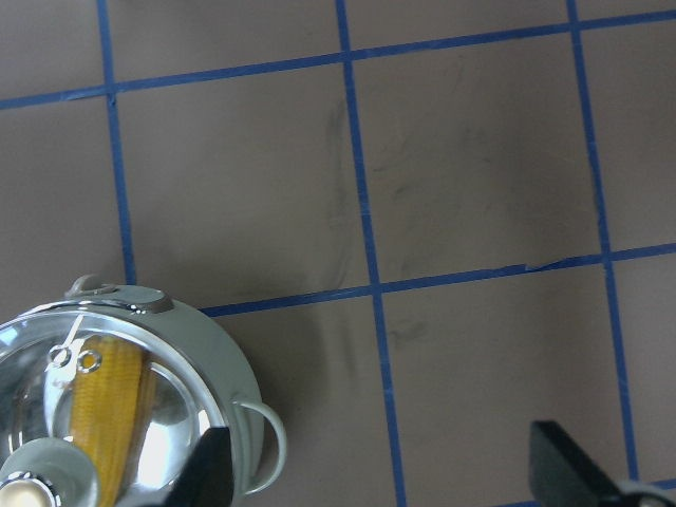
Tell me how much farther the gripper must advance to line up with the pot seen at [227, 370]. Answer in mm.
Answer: 232
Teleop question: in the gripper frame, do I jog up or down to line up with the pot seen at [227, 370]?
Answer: down
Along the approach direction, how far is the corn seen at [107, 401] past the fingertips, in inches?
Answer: 9
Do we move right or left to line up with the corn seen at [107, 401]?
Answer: left
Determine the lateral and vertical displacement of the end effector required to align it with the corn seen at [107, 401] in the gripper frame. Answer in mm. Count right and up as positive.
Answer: (-202, -84)
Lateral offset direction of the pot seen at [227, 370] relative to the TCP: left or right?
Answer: left
